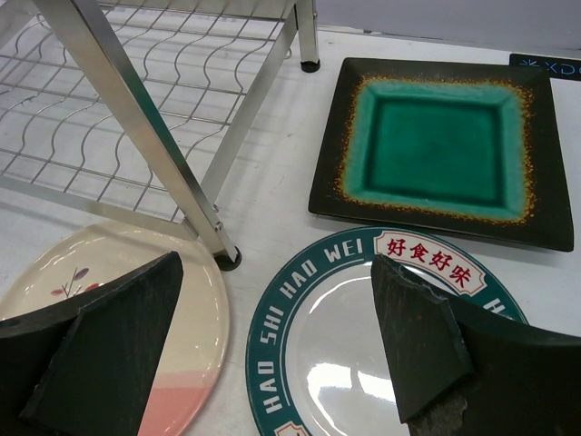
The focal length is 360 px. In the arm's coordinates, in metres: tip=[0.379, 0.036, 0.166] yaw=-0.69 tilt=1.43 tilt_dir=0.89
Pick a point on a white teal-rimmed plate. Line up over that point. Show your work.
White teal-rimmed plate: at (318, 372)
Where the gripper would land: (302, 341)
Offset right in the image ≈ 0.011 m
Offset up in the image ≈ -0.022 m
Image right, in the arm's axes = (cos(yaw), sin(yaw)) = (cos(-0.69), sin(-0.69)) = (0.771, -0.637)
Image up, in the arm's axes = (-sin(yaw), cos(yaw)) = (0.637, 0.771)
Move = offset right · image right + offset up · image up = 0.011 · (0.771, -0.637) + (-0.022) · (0.637, 0.771) = (-0.006, -0.024) m
Target = tip + move = (0.379, 0.036) + (-0.006, -0.024) = (0.373, 0.012) m
Length of the move = √((-0.006)² + (-0.024)²) = 0.025 m
Lined up before the move (within 0.02 m)? 0.025 ≥ 0.02, so no
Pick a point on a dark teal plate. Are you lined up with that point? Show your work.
Dark teal plate: at (447, 145)
Where the gripper would land: (302, 341)
Offset right in the image ≈ 0.141 m
Offset up in the image ≈ 0.175 m
Image right, in the arm's axes = (cos(yaw), sin(yaw)) = (cos(-0.69), sin(-0.69)) = (0.771, -0.637)
Image up, in the arm's axes = (-sin(yaw), cos(yaw)) = (0.637, 0.771)
Move = offset right · image right + offset up · image up = 0.141 · (0.771, -0.637) + 0.175 · (0.637, 0.771) = (0.220, 0.045) m
Target = tip + move = (0.379, 0.036) + (0.220, 0.045) = (0.599, 0.081) m
Length of the move = √(0.220² + 0.045²) = 0.225 m
Lined up (within 0.02 m)? 0.225 ≥ 0.02, so no
